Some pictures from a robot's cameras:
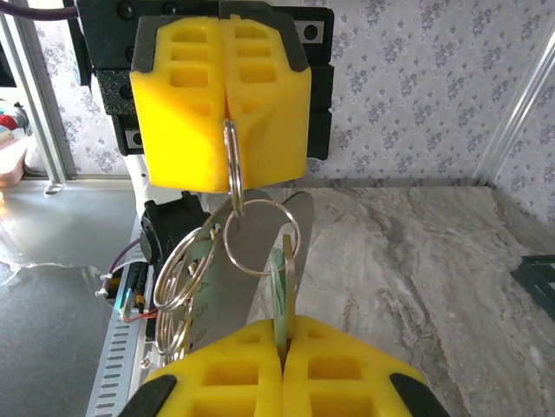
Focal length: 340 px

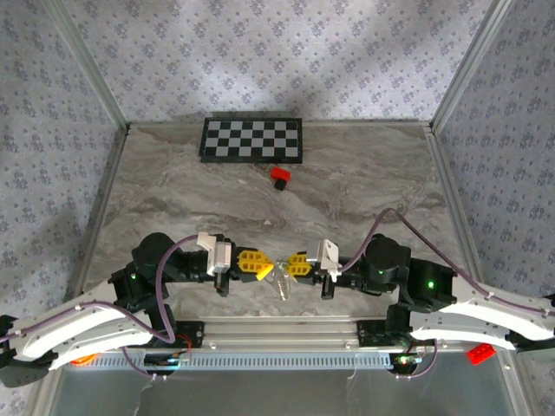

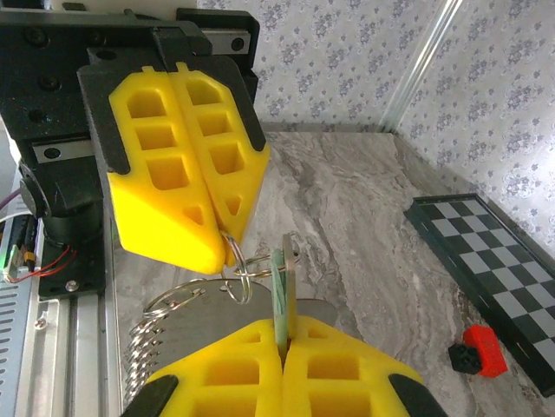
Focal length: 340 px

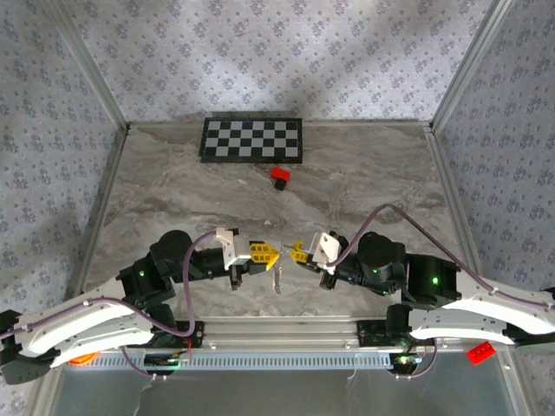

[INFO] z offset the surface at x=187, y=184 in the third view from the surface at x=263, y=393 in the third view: 0.041 metres.
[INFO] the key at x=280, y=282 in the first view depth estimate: 0.076 metres.
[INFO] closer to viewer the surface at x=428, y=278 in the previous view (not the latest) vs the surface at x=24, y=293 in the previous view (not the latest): The surface at x=24, y=293 in the previous view (not the latest).
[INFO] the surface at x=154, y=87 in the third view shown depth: 0.105 metres.
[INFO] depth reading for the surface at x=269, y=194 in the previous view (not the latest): 0.626 metres.
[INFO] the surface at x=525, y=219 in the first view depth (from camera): 0.754 metres.
